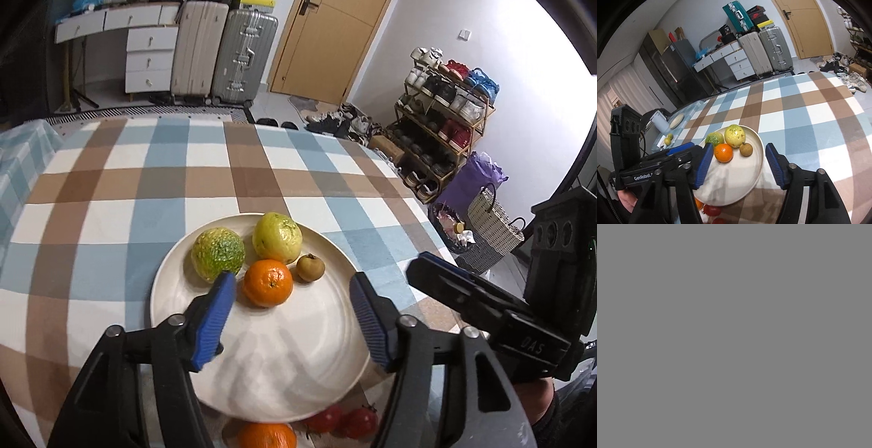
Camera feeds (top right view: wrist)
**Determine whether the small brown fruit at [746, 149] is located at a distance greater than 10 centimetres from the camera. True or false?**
true

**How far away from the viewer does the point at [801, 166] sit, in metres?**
0.149 metres.

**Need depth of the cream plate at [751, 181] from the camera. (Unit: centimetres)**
Around 16.4 centimetres.

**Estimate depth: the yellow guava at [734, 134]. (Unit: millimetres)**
Its depth is about 223 millimetres.

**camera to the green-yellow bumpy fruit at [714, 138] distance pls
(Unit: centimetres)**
The depth is 24.6 centimetres.

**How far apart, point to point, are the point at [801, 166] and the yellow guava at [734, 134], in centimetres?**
roughly 14.9 centimetres

